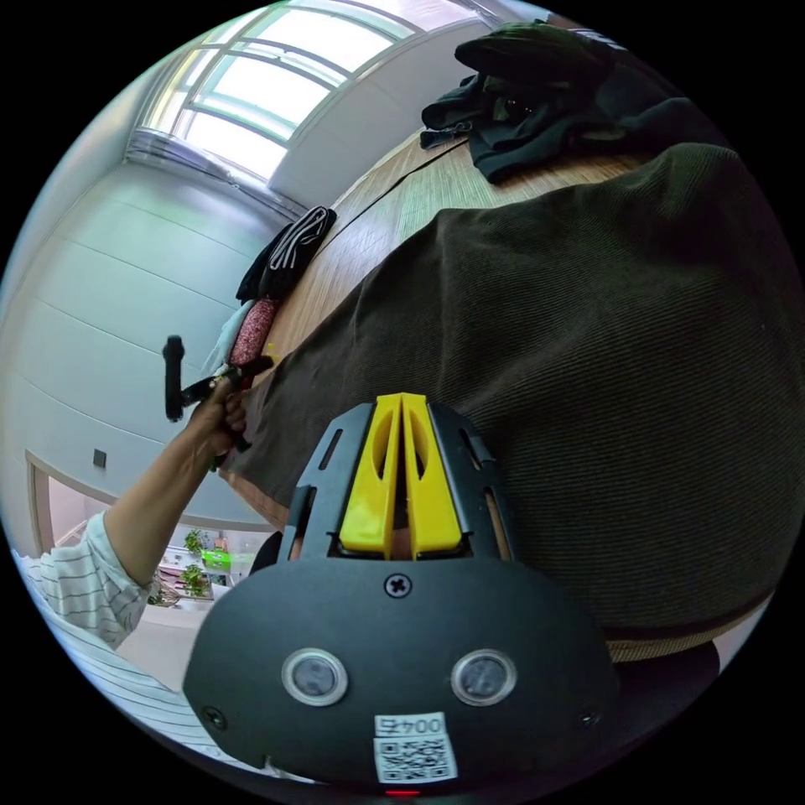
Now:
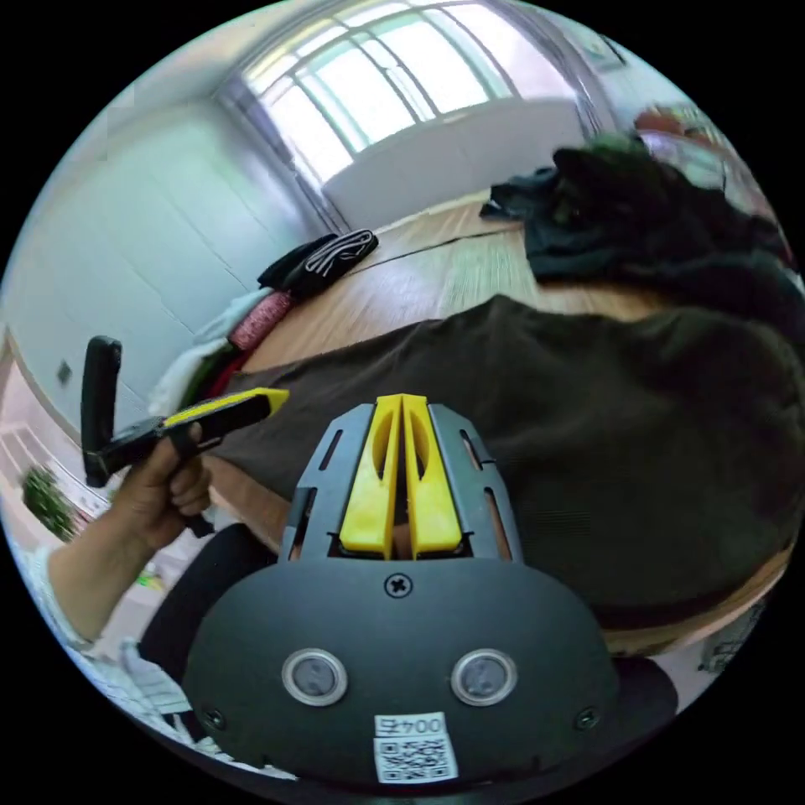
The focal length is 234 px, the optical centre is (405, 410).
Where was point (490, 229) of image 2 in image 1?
[435, 154]
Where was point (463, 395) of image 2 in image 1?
[422, 343]
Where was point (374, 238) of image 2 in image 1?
[330, 212]
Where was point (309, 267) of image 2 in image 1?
[273, 265]
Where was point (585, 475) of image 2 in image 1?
[597, 414]
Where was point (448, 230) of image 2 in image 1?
[395, 173]
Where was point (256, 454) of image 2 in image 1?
[265, 466]
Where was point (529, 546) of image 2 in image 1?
[523, 533]
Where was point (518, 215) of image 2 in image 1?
[458, 130]
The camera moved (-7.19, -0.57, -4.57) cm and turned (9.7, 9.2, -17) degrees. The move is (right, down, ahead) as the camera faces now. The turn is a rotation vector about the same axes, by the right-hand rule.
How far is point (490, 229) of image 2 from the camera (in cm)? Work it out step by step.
Match in image 1: (435, 154)
Lens distortion: too large to triangulate
Estimated depth ~ 59.1 cm
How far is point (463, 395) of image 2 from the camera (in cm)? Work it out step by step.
Match in image 1: (422, 343)
Lens distortion: small
With the camera's turn undone = (422, 343) rotated by (-9.7, -9.2, 17) degrees = (397, 386)
Parallax in x = 397 - 463 = -66 px
Pixels from centre = 397 - 405 = -8 px
Depth = (focal length * move right - pixels from centre * move ahead) / parallax = (234 * (-7.19) - (-8) * (-4.57)) / (-66) = (-1682.46 - 36.56) / (-66) = -1719.02 / (-66) = 26.0 cm
